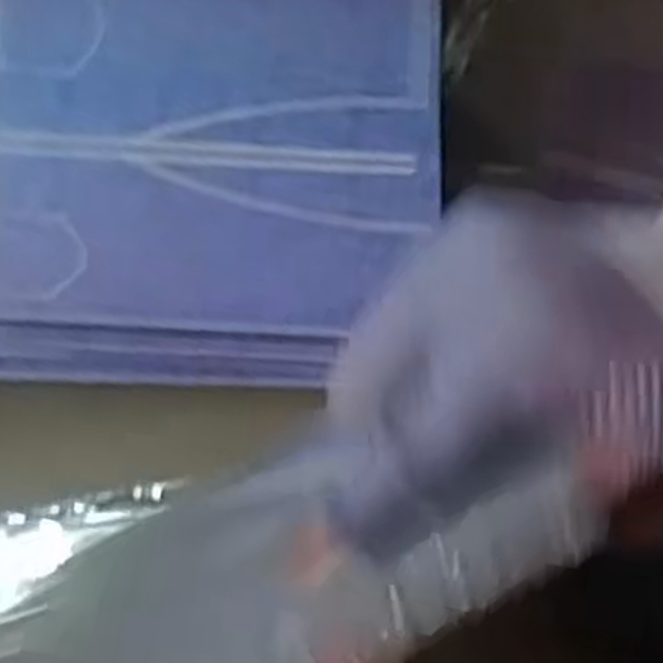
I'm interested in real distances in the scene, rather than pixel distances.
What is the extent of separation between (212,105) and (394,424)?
40.7 centimetres

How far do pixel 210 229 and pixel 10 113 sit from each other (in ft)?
0.404

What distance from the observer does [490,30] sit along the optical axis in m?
1.000

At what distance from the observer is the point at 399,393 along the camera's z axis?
0.900 ft

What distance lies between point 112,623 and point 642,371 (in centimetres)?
36.8

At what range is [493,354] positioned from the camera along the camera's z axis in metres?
0.270

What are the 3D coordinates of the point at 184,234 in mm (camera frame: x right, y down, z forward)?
(-75, -49, 606)

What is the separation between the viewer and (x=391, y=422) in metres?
0.272

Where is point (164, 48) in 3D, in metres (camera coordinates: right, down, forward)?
(-0.089, -0.151, 0.652)

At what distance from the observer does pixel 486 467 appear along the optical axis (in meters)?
0.271

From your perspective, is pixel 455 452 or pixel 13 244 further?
pixel 13 244

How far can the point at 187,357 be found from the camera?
586mm

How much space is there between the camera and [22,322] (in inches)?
22.80

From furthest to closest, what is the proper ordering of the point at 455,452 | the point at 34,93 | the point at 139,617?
the point at 34,93, the point at 139,617, the point at 455,452

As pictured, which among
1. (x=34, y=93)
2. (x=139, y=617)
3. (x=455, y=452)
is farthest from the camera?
(x=34, y=93)

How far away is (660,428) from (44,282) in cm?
37.7

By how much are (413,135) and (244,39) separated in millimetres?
108

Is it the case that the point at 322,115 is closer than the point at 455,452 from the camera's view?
No

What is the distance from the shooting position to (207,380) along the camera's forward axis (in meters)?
0.593

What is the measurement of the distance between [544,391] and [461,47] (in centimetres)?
81.3

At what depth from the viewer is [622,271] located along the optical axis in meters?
0.292

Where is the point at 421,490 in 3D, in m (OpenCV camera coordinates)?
(0.021, 0.038, 0.268)
